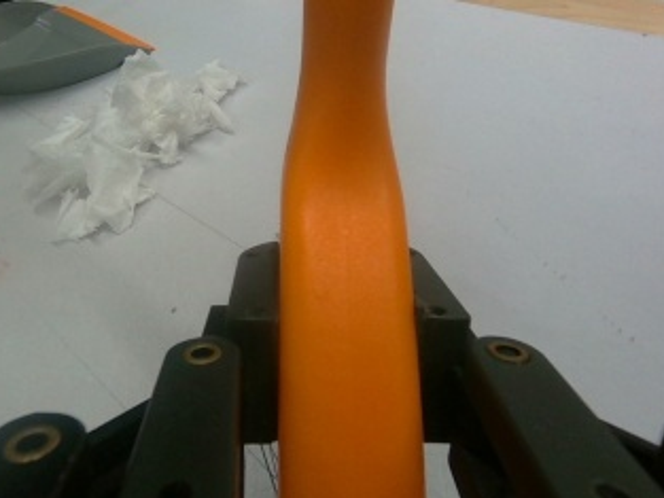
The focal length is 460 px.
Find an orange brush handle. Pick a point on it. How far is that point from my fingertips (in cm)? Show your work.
Where the fingertips would meet: at (322, 280), depth ≈ 11.2 cm
Orange brush handle: at (351, 390), depth ≈ 6.9 cm
Forward = object depth - fingertip depth = 6.9 - 11.2 = -4.3 cm
Right of the fingertips ≈ 0.1 cm
Down from the fingertips ≈ 1.4 cm
Total distance = √(forward² + right² + down²) = √((-4.3)² + 0.1² + 1.4²) = 4.5 cm
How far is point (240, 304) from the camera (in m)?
0.08
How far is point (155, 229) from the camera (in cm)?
25.8
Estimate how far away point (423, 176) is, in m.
0.26
